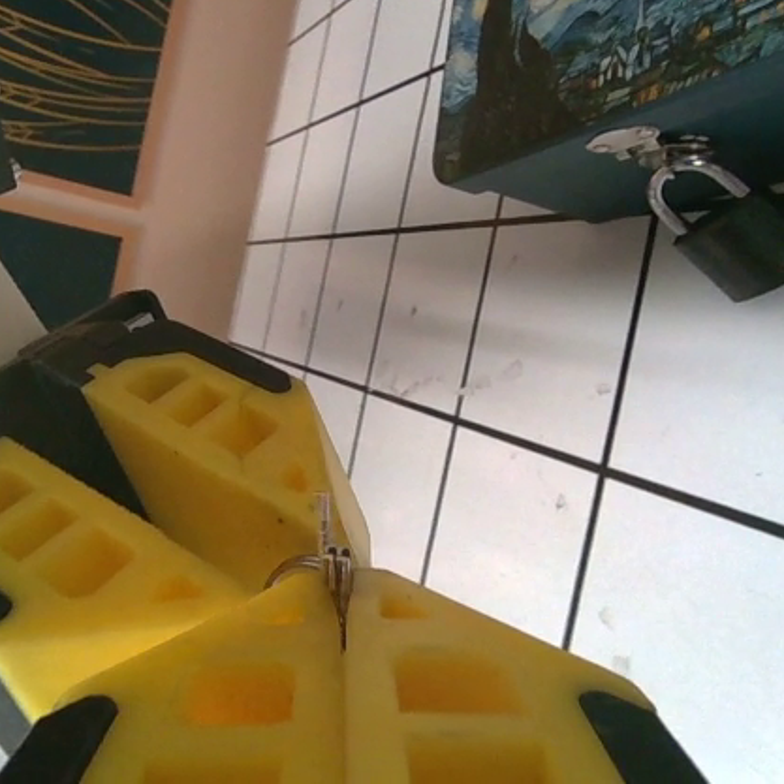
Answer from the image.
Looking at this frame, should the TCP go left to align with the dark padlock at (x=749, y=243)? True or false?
False
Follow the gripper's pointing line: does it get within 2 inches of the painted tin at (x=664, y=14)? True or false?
False
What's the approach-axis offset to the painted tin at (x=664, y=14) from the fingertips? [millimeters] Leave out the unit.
139
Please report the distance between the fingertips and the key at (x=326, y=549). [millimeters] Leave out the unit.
9
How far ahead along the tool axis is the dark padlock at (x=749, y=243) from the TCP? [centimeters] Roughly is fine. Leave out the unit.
14
